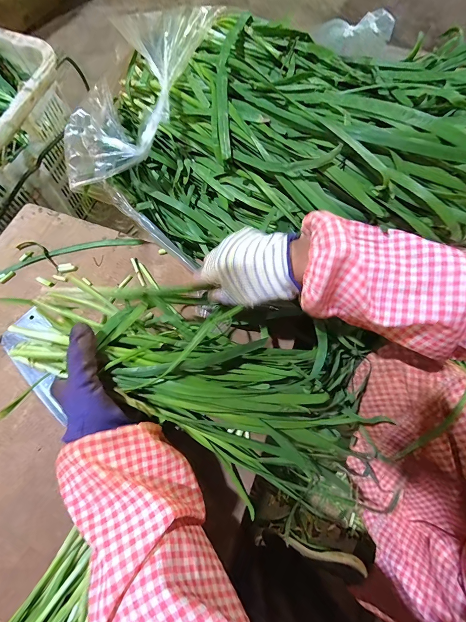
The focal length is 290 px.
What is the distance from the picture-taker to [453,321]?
0.830 feet

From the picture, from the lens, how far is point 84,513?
0.245m

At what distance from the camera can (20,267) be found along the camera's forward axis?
18.02 inches

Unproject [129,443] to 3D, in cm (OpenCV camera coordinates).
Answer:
(-9.7, 12.4, 27.0)

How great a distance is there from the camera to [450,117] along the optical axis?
289 mm

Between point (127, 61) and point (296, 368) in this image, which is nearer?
point (296, 368)

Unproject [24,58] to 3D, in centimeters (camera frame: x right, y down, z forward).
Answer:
(-44.9, -54.4, 62.1)

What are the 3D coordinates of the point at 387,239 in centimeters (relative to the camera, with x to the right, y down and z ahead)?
(15.6, -7.2, 29.1)

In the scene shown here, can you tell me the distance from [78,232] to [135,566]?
45.9 centimetres

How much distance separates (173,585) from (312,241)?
0.996 ft

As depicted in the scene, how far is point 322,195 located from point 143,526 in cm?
36.7

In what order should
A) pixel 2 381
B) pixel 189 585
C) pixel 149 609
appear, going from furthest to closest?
pixel 2 381 > pixel 189 585 > pixel 149 609

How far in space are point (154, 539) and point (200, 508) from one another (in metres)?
0.073

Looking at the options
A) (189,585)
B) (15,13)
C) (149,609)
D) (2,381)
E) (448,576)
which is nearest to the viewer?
(149,609)

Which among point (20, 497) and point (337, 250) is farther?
point (20, 497)

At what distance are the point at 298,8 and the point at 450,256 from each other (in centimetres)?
167.0

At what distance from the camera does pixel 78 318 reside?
0.308m

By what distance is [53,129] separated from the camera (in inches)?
25.35

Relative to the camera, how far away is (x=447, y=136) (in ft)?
0.920

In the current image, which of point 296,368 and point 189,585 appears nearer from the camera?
point 189,585

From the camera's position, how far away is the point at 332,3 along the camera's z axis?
1213 mm

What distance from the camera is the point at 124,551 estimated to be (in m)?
0.218

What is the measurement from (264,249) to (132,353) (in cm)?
17.9
